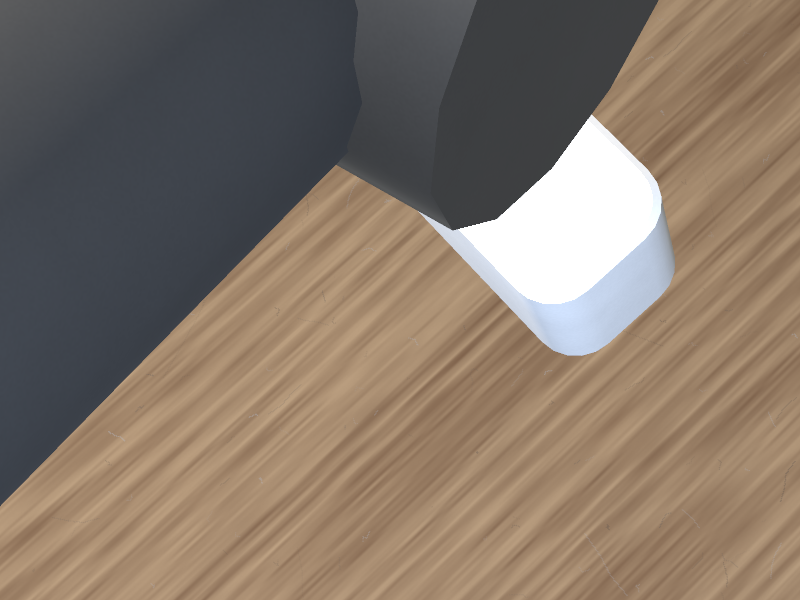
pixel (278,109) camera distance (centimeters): 34.0
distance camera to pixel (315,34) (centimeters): 34.4
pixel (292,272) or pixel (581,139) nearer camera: pixel (581,139)
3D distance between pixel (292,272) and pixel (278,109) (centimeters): 75.6
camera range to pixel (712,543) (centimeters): 100.9
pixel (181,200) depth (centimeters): 32.5
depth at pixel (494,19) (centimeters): 35.0
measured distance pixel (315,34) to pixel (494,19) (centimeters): 3.2
